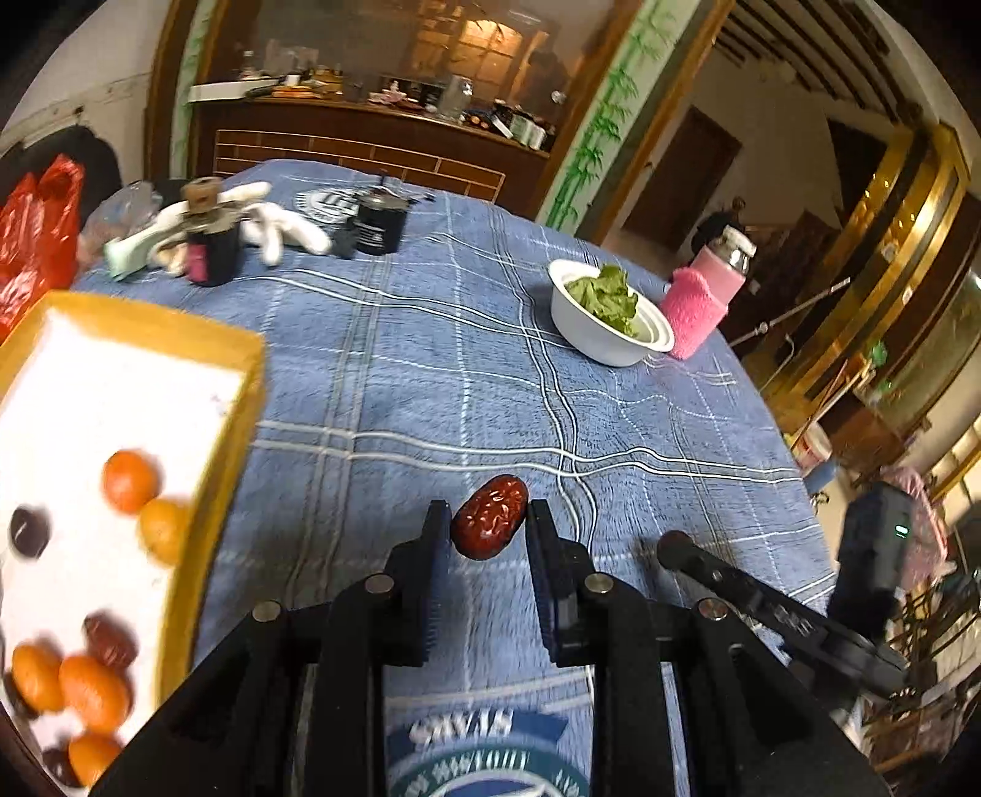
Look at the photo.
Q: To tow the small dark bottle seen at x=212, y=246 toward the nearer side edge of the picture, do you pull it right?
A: no
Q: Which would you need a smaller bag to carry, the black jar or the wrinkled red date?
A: the wrinkled red date
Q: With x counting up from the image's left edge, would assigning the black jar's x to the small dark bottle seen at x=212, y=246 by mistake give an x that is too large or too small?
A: too large
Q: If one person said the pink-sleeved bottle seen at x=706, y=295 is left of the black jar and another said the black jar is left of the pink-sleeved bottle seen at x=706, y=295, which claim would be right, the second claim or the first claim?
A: the second claim
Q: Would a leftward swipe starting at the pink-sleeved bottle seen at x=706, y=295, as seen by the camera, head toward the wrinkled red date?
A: yes
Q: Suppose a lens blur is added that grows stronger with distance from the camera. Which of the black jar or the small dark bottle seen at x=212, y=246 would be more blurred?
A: the black jar
